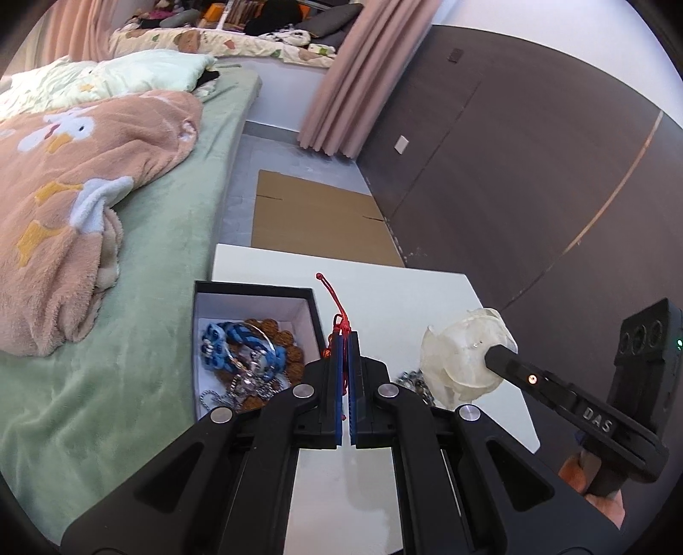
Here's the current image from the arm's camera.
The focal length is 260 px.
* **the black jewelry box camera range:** 22 centimetres
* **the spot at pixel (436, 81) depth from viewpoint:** 104 centimetres
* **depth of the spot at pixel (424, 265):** 109 centimetres
